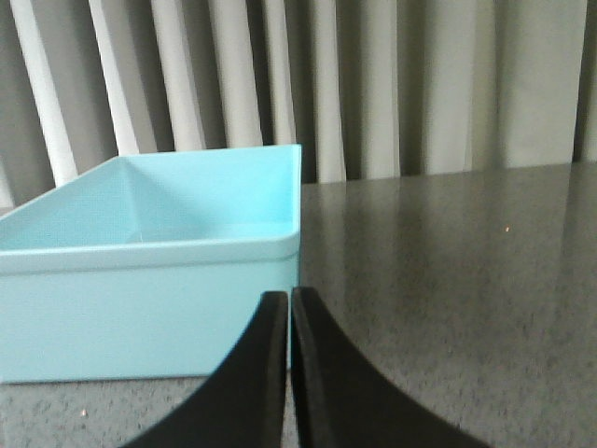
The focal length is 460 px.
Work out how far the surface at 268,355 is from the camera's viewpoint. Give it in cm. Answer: Relative to the camera, the surface at 268,355 sits at a depth of 8.2 cm.
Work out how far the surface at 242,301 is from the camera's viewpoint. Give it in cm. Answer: Relative to the camera, the surface at 242,301 sits at a depth of 29.8 cm.
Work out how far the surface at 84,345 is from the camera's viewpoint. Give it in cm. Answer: Relative to the camera, the surface at 84,345 sits at a depth of 31.4 cm.
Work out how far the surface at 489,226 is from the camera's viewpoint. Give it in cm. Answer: Relative to the camera, the surface at 489,226 sits at a depth of 54.9 cm.
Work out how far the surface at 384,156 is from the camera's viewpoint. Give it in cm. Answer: Relative to the camera, the surface at 384,156 sits at a depth of 76.8 cm.
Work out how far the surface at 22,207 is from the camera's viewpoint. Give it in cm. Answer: Relative to the camera, the surface at 22,207 sits at a depth of 38.9 cm.
